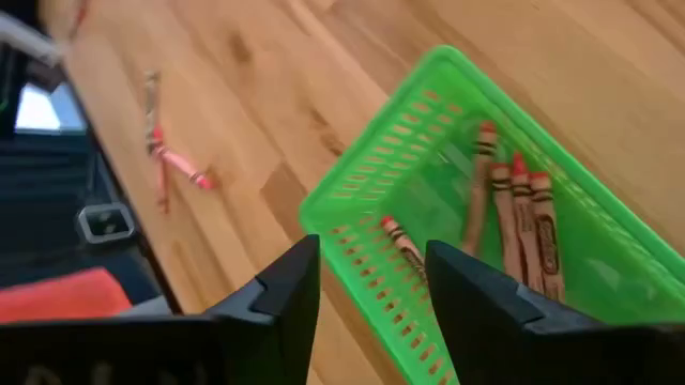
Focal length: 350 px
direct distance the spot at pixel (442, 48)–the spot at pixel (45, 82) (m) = 0.688
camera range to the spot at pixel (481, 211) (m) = 0.185
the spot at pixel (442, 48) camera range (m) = 0.137
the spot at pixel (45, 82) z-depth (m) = 0.558
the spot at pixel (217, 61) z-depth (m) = 0.308
